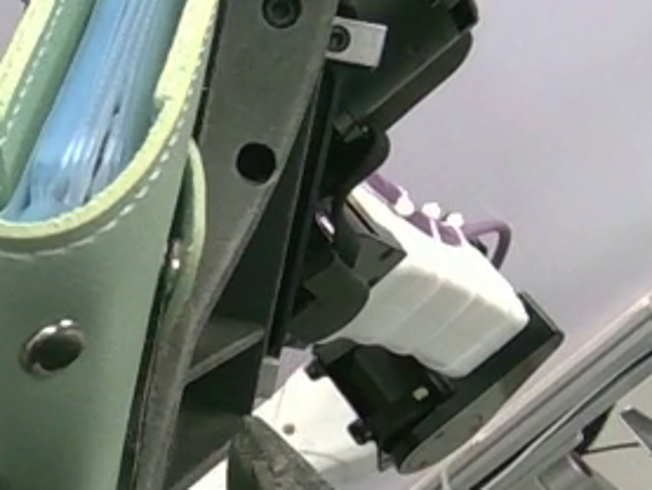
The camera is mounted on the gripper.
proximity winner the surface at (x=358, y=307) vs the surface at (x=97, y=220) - The surface at (x=97, y=220).
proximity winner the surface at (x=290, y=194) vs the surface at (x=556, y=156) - The surface at (x=290, y=194).
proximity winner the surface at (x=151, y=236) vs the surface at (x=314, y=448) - The surface at (x=151, y=236).
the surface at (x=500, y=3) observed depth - 73.6 cm.
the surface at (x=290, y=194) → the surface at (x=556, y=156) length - 57.7 cm.
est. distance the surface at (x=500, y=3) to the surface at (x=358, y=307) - 42.0 cm.
